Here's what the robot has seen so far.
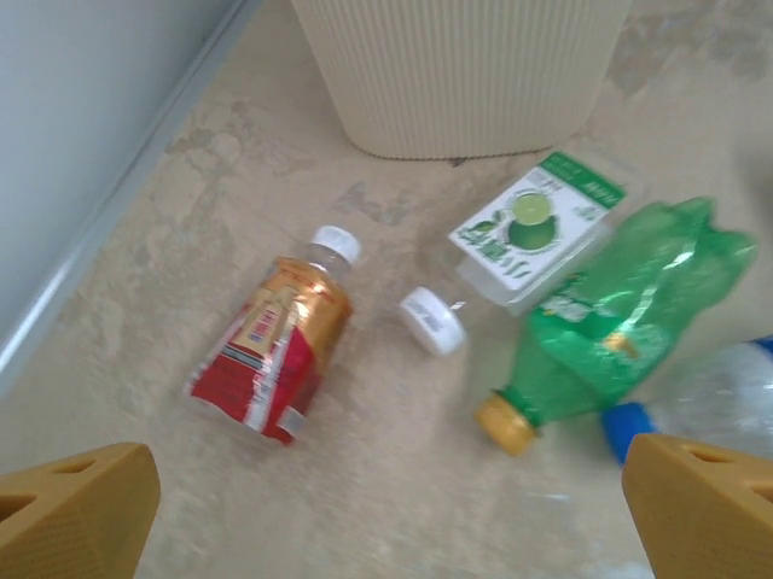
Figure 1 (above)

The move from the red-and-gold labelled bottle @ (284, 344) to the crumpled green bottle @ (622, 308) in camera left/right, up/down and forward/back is 16.4cm right, 2.0cm up and 2.2cm back.
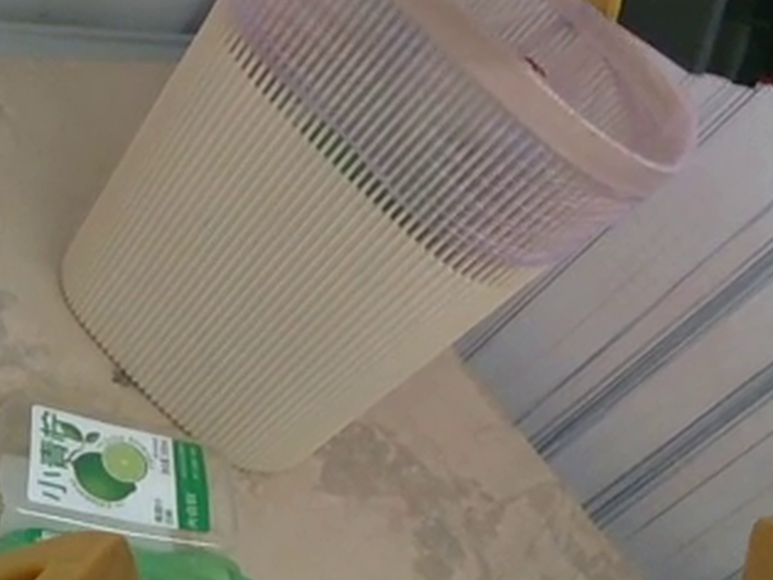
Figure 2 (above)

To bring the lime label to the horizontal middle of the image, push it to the right.
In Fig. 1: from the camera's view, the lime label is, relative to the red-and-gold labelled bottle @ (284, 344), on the right.
